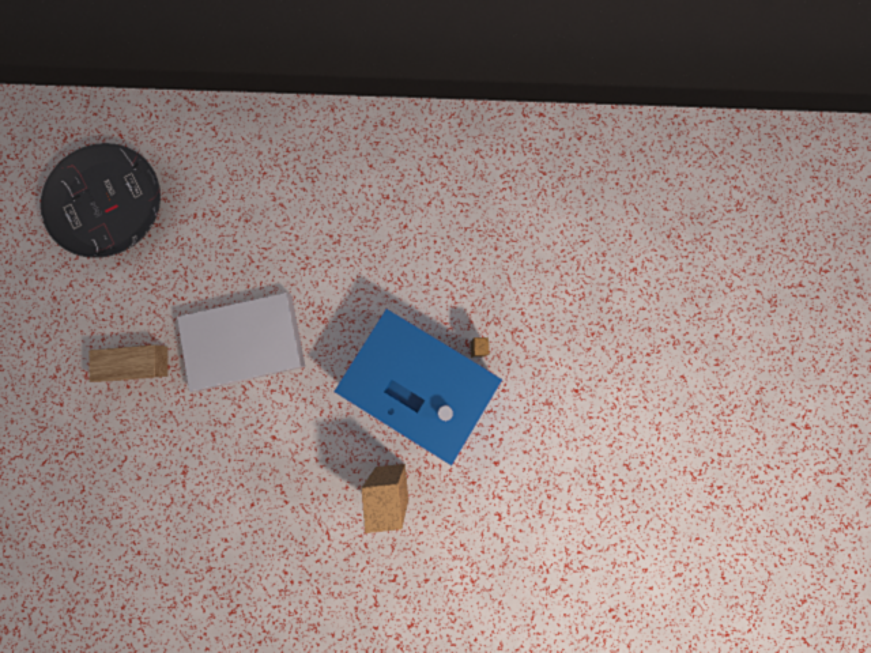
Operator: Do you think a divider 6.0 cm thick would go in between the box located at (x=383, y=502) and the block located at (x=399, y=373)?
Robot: no
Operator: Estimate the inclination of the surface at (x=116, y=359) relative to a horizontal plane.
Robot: 0°
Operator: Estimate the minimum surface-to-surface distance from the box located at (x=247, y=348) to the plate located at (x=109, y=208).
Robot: 12.3 cm
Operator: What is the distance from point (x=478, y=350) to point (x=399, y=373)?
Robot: 10.4 cm
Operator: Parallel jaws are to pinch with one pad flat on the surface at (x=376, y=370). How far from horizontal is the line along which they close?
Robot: 90°
